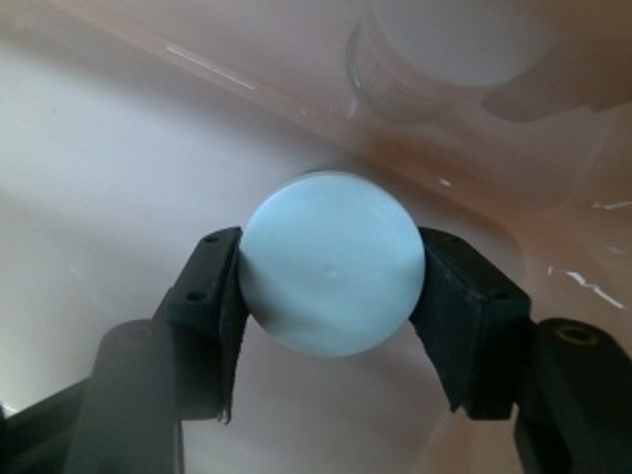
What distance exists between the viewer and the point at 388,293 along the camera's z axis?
0.083m

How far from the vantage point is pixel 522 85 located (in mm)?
139

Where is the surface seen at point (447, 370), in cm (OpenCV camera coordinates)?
(2.5, 2.6, 8.4)

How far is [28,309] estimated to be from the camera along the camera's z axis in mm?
150

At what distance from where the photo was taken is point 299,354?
0.153 metres

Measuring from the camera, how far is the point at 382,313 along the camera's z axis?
3.28 inches

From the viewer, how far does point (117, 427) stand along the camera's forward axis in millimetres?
50

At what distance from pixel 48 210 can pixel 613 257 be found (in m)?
0.193

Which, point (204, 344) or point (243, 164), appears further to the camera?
point (243, 164)

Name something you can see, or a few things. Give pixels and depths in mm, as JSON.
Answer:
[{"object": "round white cap", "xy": [330, 263], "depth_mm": 82}]

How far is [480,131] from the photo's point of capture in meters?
0.141

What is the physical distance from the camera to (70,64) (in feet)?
0.449

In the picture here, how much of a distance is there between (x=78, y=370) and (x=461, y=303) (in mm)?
142

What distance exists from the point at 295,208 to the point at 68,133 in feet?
0.340

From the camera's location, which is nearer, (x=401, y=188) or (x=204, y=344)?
(x=204, y=344)

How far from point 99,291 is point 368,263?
0.111m

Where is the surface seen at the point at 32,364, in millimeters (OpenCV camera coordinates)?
(-106, 48, 153)
